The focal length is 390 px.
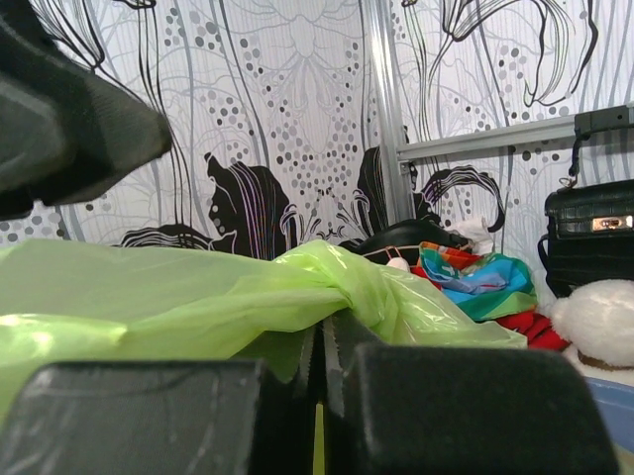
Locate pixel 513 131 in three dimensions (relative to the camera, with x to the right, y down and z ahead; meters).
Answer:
(0.319, -0.183, 0.625)

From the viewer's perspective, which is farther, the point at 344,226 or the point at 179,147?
the point at 344,226

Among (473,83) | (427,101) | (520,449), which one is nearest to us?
(520,449)

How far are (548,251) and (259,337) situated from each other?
59.5 cm

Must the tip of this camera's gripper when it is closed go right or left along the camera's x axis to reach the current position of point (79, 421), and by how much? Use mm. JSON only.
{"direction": "left", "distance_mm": 20}

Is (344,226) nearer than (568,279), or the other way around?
(568,279)

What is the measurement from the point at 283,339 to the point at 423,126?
772mm

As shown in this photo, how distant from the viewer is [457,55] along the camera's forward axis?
0.685 metres

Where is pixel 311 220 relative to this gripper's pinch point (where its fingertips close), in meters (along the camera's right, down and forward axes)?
(-0.014, -0.064, 0.623)

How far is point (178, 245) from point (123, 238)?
0.084 metres

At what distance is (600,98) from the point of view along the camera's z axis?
1.745ft

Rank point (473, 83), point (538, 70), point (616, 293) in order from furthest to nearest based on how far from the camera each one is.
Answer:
point (473, 83) > point (538, 70) > point (616, 293)

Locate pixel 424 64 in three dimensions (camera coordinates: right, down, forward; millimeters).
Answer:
(206, -347, 744)

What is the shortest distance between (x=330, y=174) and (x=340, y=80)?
189mm

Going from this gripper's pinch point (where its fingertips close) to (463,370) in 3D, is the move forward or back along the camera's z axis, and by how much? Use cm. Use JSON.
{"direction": "back", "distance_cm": 11.6}

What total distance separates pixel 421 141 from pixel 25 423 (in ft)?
2.728

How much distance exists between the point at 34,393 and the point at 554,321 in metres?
0.616

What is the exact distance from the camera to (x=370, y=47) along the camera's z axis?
80.3cm

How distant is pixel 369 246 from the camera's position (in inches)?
28.84

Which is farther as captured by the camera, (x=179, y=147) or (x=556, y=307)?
(x=179, y=147)

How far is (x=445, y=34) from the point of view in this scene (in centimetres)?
69.2

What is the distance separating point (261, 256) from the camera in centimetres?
71.9

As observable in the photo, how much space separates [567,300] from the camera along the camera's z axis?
51.1cm

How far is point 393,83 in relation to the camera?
0.806m

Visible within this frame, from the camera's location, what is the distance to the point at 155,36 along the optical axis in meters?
0.578

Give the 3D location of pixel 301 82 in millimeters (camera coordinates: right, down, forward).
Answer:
(-32, -303, 726)

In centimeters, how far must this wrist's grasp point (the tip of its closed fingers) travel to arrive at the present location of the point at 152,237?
52.8
